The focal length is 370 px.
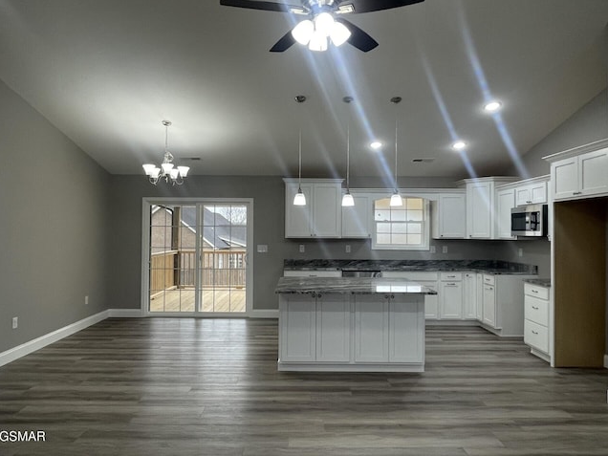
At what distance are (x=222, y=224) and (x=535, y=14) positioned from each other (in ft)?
16.7

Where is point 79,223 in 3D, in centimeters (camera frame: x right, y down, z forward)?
(-333, -7, 548)

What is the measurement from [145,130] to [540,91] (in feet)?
15.8

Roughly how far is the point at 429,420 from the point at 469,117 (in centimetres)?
352

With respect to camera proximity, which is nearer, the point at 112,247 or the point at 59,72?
the point at 59,72

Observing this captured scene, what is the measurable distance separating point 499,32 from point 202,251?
17.0ft

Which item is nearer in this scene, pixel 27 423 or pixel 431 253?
pixel 27 423

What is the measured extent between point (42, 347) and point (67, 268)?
43.8 inches

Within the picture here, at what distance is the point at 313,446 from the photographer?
243 cm

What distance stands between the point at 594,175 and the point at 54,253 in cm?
619

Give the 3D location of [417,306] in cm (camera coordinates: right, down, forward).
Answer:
(116, 80, 379)

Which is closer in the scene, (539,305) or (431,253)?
(539,305)

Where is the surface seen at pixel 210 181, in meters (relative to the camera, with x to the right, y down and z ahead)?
(-1.62, -0.82, 6.44)

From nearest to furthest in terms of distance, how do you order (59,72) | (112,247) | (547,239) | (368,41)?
1. (368,41)
2. (59,72)
3. (547,239)
4. (112,247)

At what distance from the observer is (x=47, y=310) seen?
470 cm

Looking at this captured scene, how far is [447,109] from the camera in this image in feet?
14.5

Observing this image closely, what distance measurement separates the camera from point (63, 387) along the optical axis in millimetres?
3338

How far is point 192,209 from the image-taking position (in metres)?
6.52

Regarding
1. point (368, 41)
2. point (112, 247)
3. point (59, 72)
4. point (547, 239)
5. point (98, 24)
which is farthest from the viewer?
point (112, 247)

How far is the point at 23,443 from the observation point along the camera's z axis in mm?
2468

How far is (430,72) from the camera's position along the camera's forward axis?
3.78m

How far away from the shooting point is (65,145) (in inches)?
200

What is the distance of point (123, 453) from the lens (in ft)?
7.69
